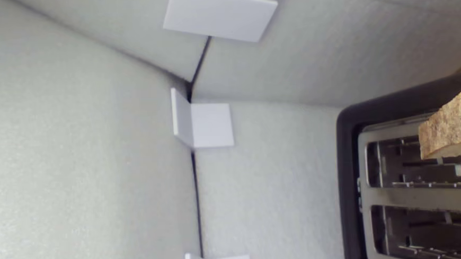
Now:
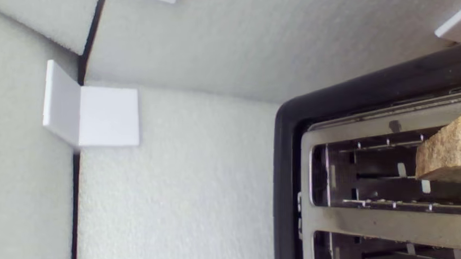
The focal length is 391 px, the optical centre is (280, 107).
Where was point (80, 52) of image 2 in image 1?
[190, 80]
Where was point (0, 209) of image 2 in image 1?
[158, 193]
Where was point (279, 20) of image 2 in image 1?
[335, 45]
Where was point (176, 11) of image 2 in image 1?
[258, 46]
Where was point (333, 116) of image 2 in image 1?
[380, 120]
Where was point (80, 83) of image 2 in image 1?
[189, 101]
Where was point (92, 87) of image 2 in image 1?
[198, 104]
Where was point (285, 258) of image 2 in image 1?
[349, 226]
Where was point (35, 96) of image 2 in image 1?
[166, 115]
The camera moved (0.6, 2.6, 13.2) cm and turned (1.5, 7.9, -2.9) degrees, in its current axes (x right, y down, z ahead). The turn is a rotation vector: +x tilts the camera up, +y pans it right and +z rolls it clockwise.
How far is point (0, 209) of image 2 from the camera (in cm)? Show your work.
In image 1: (158, 193)
Lens distortion: small
Without the rotation = (158, 193) rotated by (-1.5, -7.9, 2.9) degrees = (90, 201)
Shift in x = 90 - 0 = 90 px
Pixels from centre = 90 - 280 = -190 px
Depth = (focal length * move right - pixels from centre * move ahead) / shift = (391 * 0.6 - (-190) * 13.2) / 90 = (234.6 - (-2508)) / 90 = 2742.6 / 90 = 30.5 cm
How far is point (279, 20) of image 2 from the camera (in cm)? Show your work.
In image 1: (335, 45)
Lens distortion: small
Without the rotation = (335, 45) rotated by (-1.5, -7.9, 2.9) degrees = (283, 58)
Shift in y = 58 - 20 = 38 px
Pixels from centre = 58 - 107 = -49 px
Depth = (focal length * move down - pixels from centre * move ahead) / shift = (391 * 2.6 - (-49) * 13.2) / 38 = (1016.6 - (-646.8)) / 38 = 1663.4 / 38 = 43.8 cm
